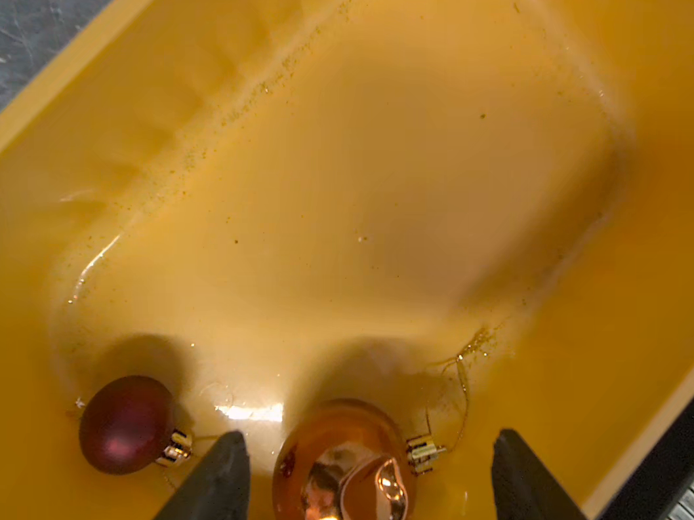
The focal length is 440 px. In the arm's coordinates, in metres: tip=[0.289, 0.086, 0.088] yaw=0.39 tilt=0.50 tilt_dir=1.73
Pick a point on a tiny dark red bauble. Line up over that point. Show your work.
Tiny dark red bauble: at (128, 415)
Where the gripper would land: (352, 360)
Gap right in the image ≈ -0.073 m
Gap up in the image ≈ -0.008 m
Image right, in the arm's axes = (cos(yaw), sin(yaw)) = (cos(0.39), sin(0.39)) = (0.925, 0.380)
Image up, in the arm's axes = (-sin(yaw), cos(yaw)) = (-0.380, 0.925)
Move = gap right × image right + gap up × image up = -0.073 × (0.925, 0.380) + (-0.008) × (-0.380, 0.925) = (-0.064, -0.035) m
Goal = tip + move = (0.289, 0.086) + (-0.064, -0.035) = (0.225, 0.051) m
Length of the move = √((-0.064)² + (-0.035)²) = 0.073 m
Lined up already (within 0.02 m)? 0.073 ≥ 0.02, so no
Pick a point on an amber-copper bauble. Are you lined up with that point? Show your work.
Amber-copper bauble: at (342, 492)
Where the gripper would land: (352, 360)
Gap right in the image ≈ -0.006 m
Gap up in the image ≈ -0.026 m
Image right, in the arm's axes = (cos(yaw), sin(yaw)) = (cos(0.39), sin(0.39)) = (0.925, 0.380)
Image up, in the arm's axes = (-sin(yaw), cos(yaw)) = (-0.380, 0.925)
Move = gap right × image right + gap up × image up = -0.006 × (0.925, 0.380) + (-0.026) × (-0.380, 0.925) = (0.004, -0.026) m
Goal = tip + move = (0.289, 0.086) + (0.004, -0.026) = (0.293, 0.060) m
Length of the move = √(0.004² + (-0.026)²) = 0.026 m
Lined up (within 0.02 m)? 0.026 ≥ 0.02, so no
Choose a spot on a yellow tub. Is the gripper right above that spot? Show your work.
Yellow tub: at (452, 92)
Where the gripper would land: (352, 360)
Gap right in the image ≈ 0.038 m
Gap up in the image ≈ 0.099 m
Image right, in the arm's axes = (cos(yaw), sin(yaw)) = (cos(0.39), sin(0.39)) = (0.925, 0.380)
Image up, in the arm's axes = (-sin(yaw), cos(yaw)) = (-0.380, 0.925)
Move = gap right × image right + gap up × image up = 0.038 × (0.925, 0.380) + 0.099 × (-0.380, 0.925) = (-0.002, 0.106) m
Goal = tip + move = (0.289, 0.086) + (-0.002, 0.106) = (0.287, 0.192) m
Length of the move = √((-0.002)² + 0.106²) = 0.106 m
Lined up (within 0.02 m)? 0.106 ≥ 0.02, so no
